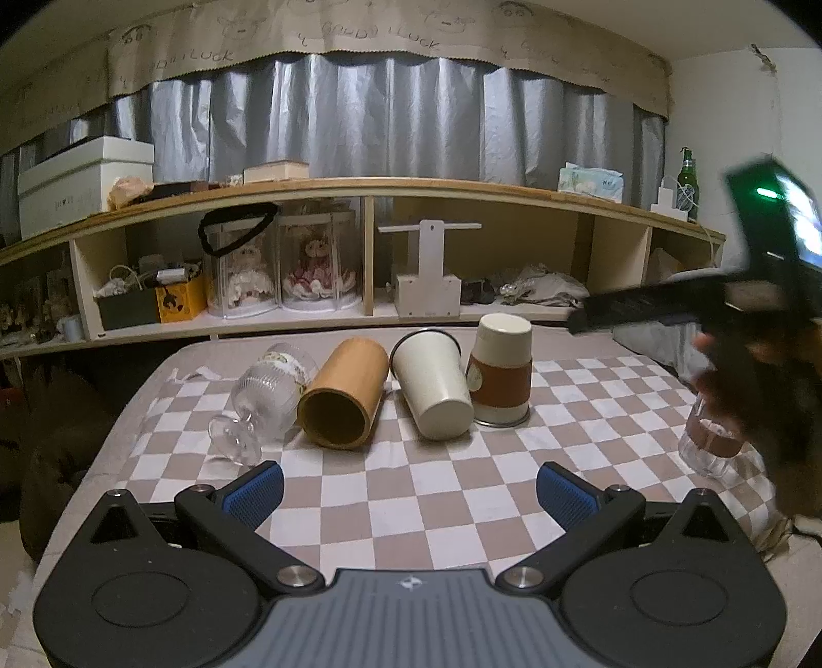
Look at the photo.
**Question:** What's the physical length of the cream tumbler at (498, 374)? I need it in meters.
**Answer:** ~0.121 meters

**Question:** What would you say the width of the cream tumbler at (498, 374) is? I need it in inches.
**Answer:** ~2.7 inches

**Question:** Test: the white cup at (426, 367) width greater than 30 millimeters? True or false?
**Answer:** True

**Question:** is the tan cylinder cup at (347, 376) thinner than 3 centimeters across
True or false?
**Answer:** False

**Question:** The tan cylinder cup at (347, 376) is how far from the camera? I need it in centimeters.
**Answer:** ~36.2 centimeters

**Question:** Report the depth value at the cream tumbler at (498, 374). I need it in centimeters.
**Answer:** ~38.7 centimeters

